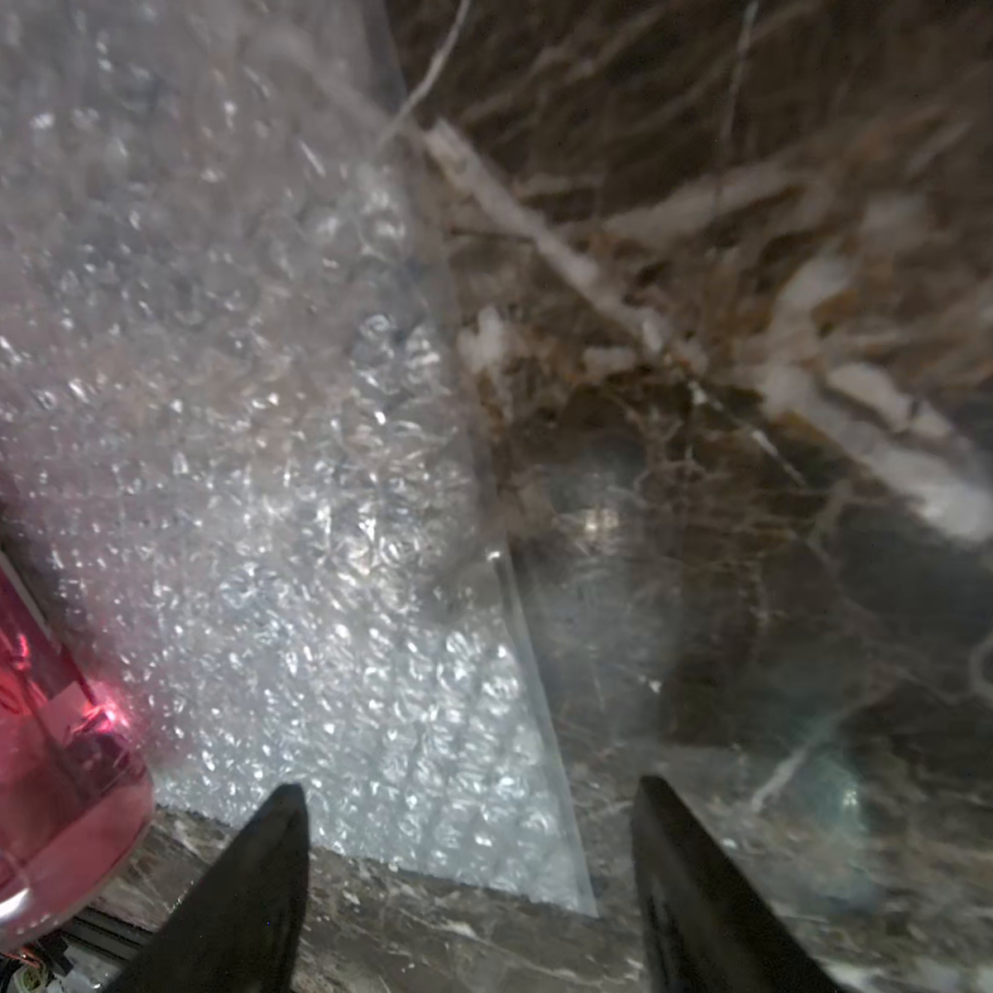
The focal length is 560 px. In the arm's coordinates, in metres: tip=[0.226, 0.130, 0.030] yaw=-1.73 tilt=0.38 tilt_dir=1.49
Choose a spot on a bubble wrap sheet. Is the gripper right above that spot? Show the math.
Bubble wrap sheet: at (116, 222)
Spot straight below the gripper: (515, 703)
Gap right in the picture ≈ -0.076 m
Gap up in the picture ≈ 0.082 m
Picture right, in the arm's axes = (cos(yaw), sin(yaw)) = (cos(-1.73), sin(-1.73)) = (-0.159, -0.987)
Picture up, in the arm's axes = (-sin(yaw), cos(yaw)) = (0.987, -0.159)
Move = gap right × picture right + gap up × picture up = -0.076 × (-0.159, -0.987) + 0.082 × (0.987, -0.159) = (0.093, 0.062) m
Goal = tip + move = (0.226, 0.130) + (0.093, 0.062) = (0.319, 0.192) m
Length of the move = √(0.093² + 0.062²) = 0.112 m
Lined up (within 0.02 m)? 0.112 ≥ 0.02, so no
